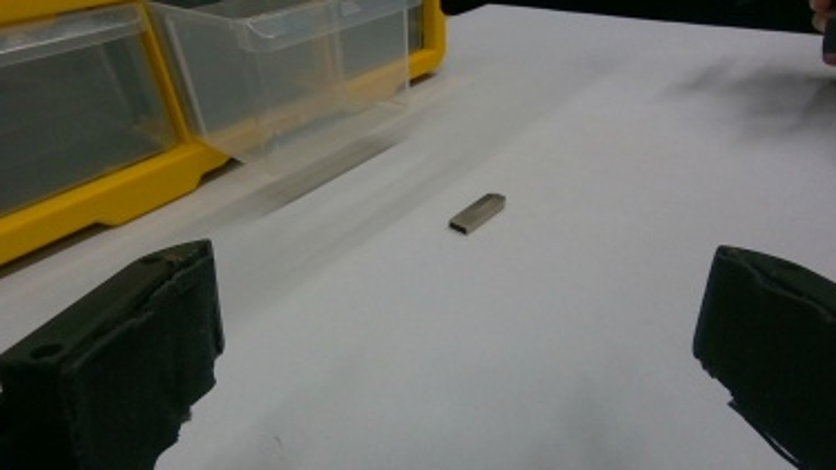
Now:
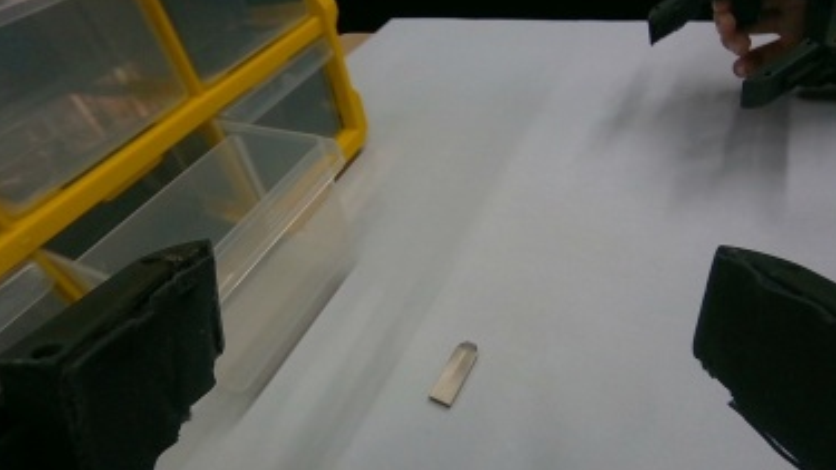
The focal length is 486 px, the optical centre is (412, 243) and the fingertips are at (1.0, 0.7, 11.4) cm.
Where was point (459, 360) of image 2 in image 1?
[485, 204]
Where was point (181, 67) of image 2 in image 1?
out of view
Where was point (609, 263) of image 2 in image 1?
[654, 170]
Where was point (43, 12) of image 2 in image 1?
out of view
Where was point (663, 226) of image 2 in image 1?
[719, 155]
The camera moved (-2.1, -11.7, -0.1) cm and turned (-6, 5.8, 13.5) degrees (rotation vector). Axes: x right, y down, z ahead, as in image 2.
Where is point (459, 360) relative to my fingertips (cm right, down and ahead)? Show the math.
Same point in image 1: (485, 204)
Lens distortion: small
Without the rotation = (485, 204) rotated by (6, -5.8, -13.5) degrees = (419, 143)
Disparity in y = 143 - 360 = -217 px
Pixels from centre = 143 - 243 = -100 px
Depth = (focal length * move down - pixels from centre * move ahead) / disparity = (486 * (-11.7) - (-100) * (-0.1)) / (-217) = (-5686.2 - 10) / (-217) = -5696.2 / (-217) = 26.2 cm
Right of the camera = (x - centre x) * depth / focal length = (459 - 412) * 26.2 / 486 = 2.5 cm
Down from the camera = (y - centre y) * depth / focal length = (360 - 243) * 26.2 / 486 = 6.3 cm
From the fingertips = (right, down, depth) - fingertips = (2.5, 6.3, 26.2) - (1.0, 0.7, 11.4) = (1.5, 5.6, 14.8) cm
If I closed now, would that point be between the fingertips? no
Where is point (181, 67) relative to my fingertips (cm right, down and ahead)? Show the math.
Same point in image 1: out of view, so can't triangulate
Depth by eye ~ 27.3 cm
Right of the camera ~ -13.1 cm
Down from the camera ~ -10.0 cm
From the fingertips = (right, down, depth) - fingertips = (-13.1, -10.0, 27.3) - (1.0, 0.7, 11.4) = (-14.1, -10.7, 15.9) cm
If I closed now, would that point be between the fingertips? no
